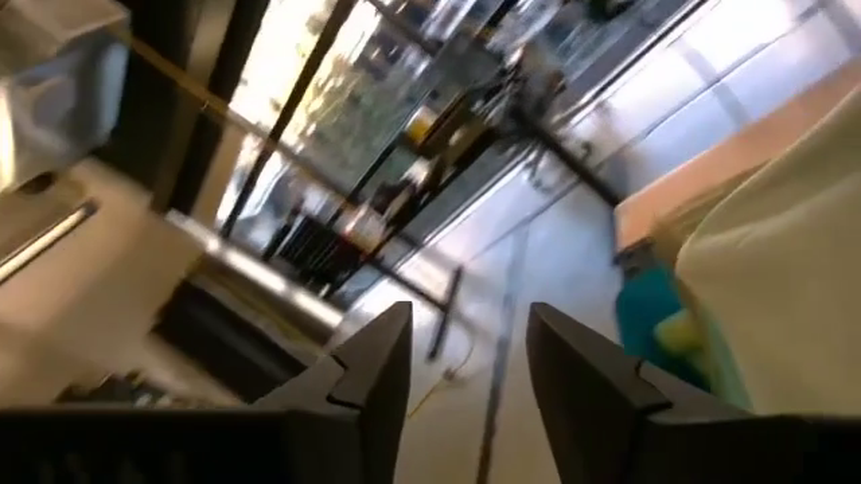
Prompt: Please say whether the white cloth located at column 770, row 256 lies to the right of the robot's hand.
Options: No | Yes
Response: Yes

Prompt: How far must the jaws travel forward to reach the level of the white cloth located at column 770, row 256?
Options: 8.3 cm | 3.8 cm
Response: 8.3 cm

